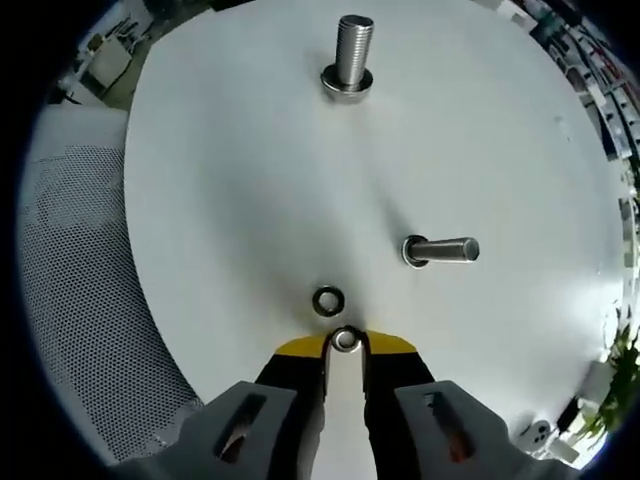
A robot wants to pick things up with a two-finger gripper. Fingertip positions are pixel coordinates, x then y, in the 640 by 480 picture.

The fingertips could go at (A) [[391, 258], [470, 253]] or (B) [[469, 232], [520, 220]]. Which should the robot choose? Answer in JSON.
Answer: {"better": "A", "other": "misses"}

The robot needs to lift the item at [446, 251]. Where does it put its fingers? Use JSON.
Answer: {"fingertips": [[422, 193], [442, 305]]}

